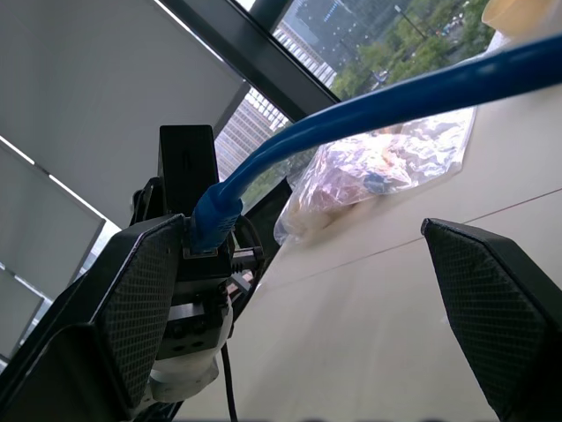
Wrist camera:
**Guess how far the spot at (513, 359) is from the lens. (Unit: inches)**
2.5 in

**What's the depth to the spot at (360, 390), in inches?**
10.7 in

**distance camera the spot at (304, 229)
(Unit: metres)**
0.620 m

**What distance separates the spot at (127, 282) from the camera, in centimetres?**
6.4 cm

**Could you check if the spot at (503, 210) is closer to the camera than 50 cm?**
yes

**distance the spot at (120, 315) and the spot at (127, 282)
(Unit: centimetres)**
0.6 cm

